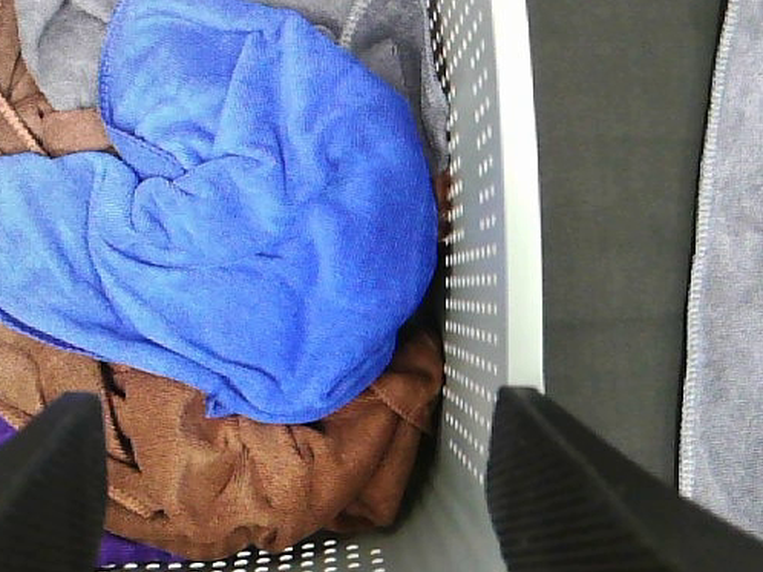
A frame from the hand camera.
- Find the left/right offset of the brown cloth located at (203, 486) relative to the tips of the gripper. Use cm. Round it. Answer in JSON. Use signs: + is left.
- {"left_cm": 4}
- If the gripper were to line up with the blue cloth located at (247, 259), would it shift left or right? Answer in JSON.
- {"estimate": "left"}
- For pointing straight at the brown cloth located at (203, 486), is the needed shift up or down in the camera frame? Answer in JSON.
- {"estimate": "down"}
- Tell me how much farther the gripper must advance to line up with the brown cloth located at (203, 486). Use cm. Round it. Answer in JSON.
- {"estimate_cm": 17}
